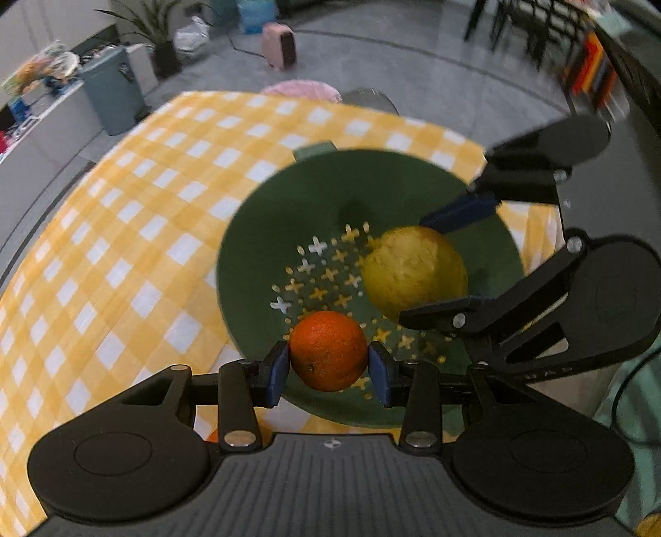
Point (170, 88) closer than 700 mm to the lens? (yes/no)
no

Point (201, 42) closer than 820 mm to the lens? (yes/no)
no

Point (403, 241) closer than 84 mm to the lens? (yes/no)
no

Point (550, 165) closer than 80 mm to the lens? (yes/no)
no

Point (388, 356) closer than 56 mm to the lens? (yes/no)
no

Point (75, 226) closer than 100 mm to the lens? (yes/no)
no

How far is point (403, 52) from me, looking through this camera?
1444 mm

